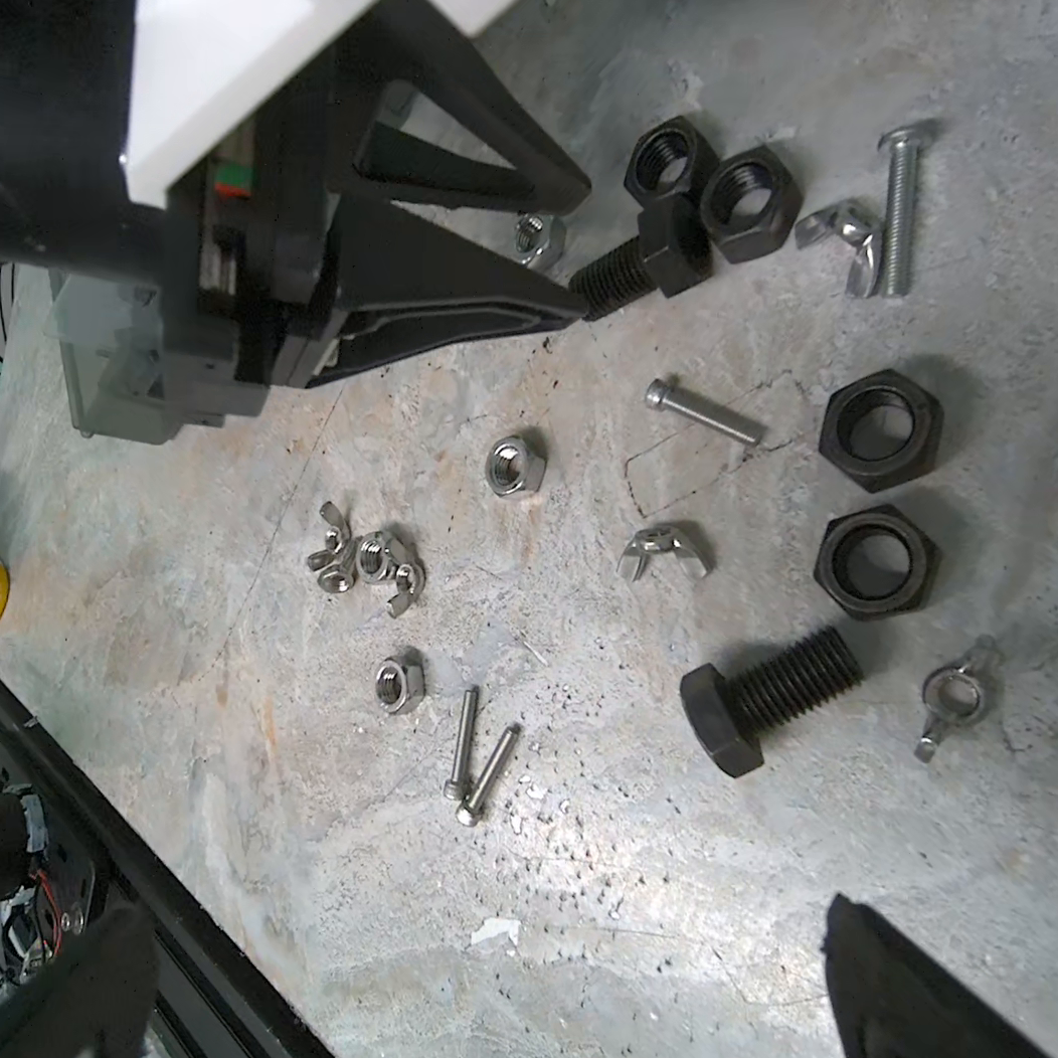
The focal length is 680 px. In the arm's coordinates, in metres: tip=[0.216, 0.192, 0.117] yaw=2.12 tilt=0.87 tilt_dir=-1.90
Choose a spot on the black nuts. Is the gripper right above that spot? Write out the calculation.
Black nuts: at (878, 428)
Spot straight below the gripper: (728, 822)
Offset right in the picture ≈ 0.044 m
Offset up in the picture ≈ 0.094 m
Picture right, in the arm's axes = (cos(yaw), sin(yaw)) = (cos(2.12), sin(2.12)) = (-0.522, 0.853)
Picture up, in the arm's axes = (-sin(yaw), cos(yaw)) = (-0.853, -0.522)
Move = offset right · picture right + offset up · picture up = 0.044 · (-0.522, 0.853) + 0.094 · (-0.853, -0.522) = (-0.103, -0.012) m
New position = tip + move = (0.216, 0.192) + (-0.103, -0.012) = (0.113, 0.180) m
Length of the move = √((-0.103)² + (-0.012)²) = 0.104 m
Lined up (within 0.02 m)? 0.104 ≥ 0.02, so no
